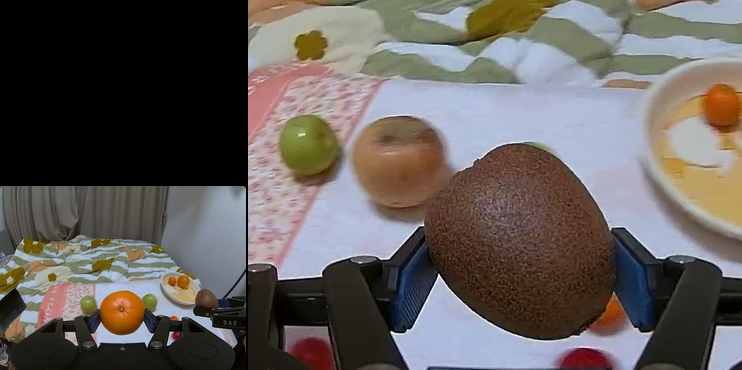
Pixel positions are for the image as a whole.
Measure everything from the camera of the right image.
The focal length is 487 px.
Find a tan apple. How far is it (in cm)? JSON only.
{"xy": [399, 161], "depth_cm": 32.9}
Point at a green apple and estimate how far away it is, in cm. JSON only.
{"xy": [309, 144], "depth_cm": 37.4}
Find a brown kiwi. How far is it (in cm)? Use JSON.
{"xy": [521, 239], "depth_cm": 11.5}
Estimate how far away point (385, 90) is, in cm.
47.5
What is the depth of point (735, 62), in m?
0.416
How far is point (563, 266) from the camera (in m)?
0.114
